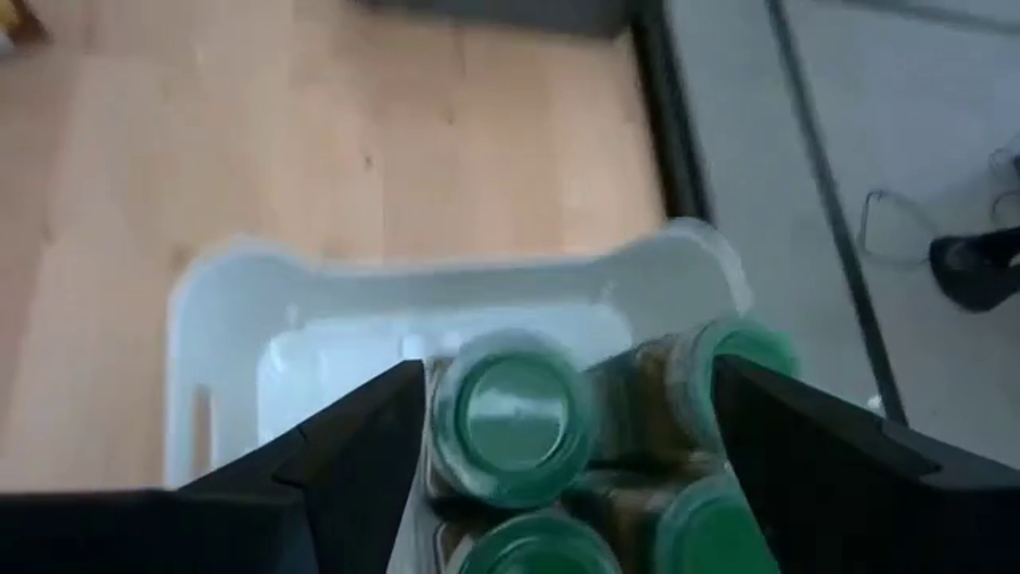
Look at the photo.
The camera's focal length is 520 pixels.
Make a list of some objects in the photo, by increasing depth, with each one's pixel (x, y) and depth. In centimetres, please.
1. jar with green lid: [512, 421], 13.5 cm
2. jar with green lid: [706, 525], 14.1 cm
3. jar with green lid: [655, 408], 17.4 cm
4. white plastic bin: [262, 338], 22.4 cm

